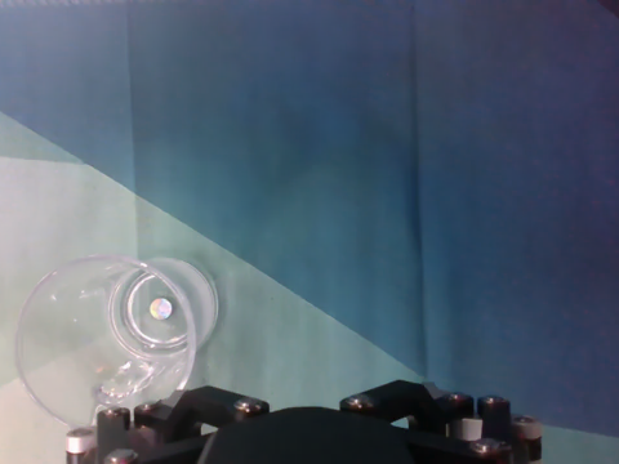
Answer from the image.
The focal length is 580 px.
From the camera, how far is the point at (484, 313)? (Unit: mm) Just the number.
Answer: 413
please estimate depth for the point at (210, 213)
(Unit: mm) Just the number.
Answer: 409
how far is the point at (484, 313) from the point at (310, 371) in real life
(Unit: mm) Just the number.
Answer: 130
